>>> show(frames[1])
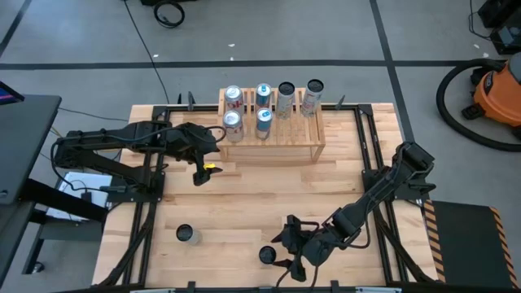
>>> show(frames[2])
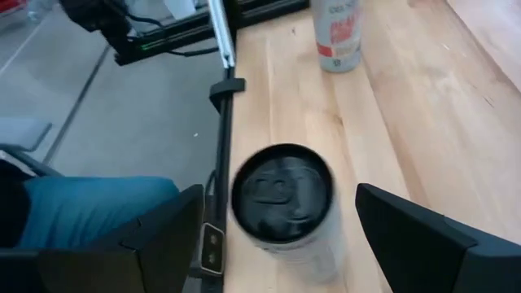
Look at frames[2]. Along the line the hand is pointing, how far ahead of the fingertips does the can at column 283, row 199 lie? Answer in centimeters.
1.3
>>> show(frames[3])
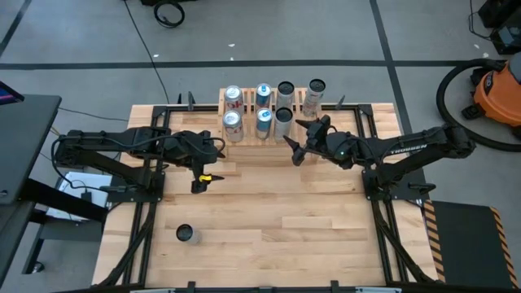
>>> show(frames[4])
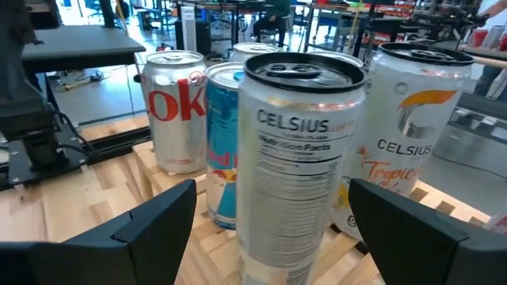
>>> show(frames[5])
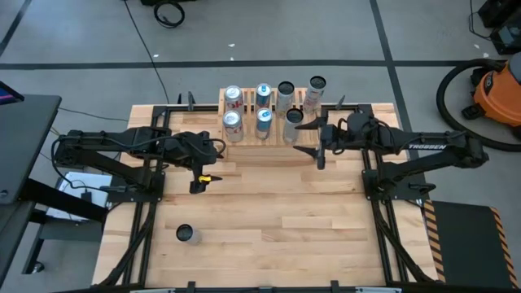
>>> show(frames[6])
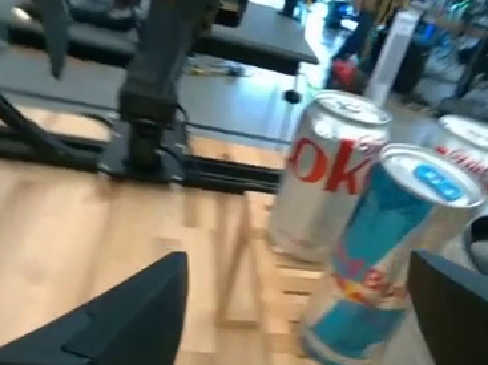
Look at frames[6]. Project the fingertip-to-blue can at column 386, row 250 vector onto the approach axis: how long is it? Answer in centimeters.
9.0
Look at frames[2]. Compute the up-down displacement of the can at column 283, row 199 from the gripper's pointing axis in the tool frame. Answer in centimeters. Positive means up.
-1.2
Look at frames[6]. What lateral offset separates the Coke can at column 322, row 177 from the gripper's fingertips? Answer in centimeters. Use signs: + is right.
+3.0
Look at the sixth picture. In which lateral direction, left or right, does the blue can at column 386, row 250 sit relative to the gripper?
right
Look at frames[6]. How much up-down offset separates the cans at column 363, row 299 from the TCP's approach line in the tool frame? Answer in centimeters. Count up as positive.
-7.7
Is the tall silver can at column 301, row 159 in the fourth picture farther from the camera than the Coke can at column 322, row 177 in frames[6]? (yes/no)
No
